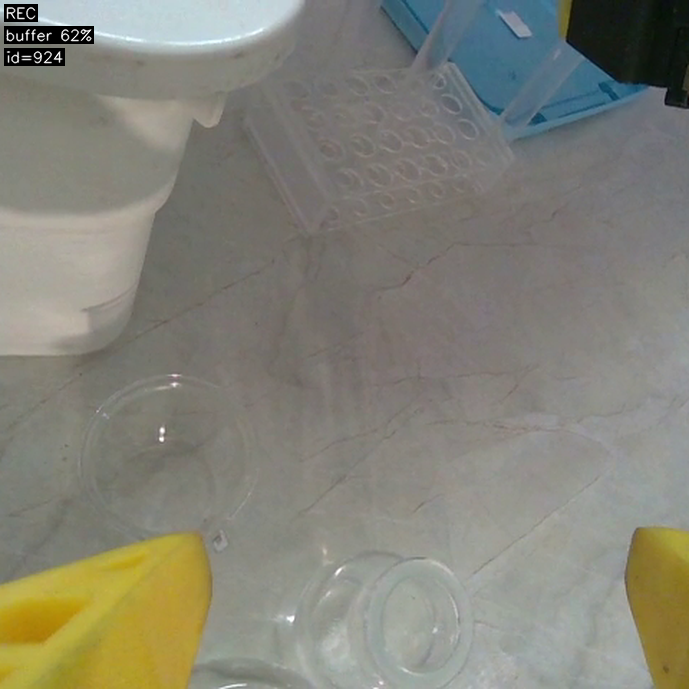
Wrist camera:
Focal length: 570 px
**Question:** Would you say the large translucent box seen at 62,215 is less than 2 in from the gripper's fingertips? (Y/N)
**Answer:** N

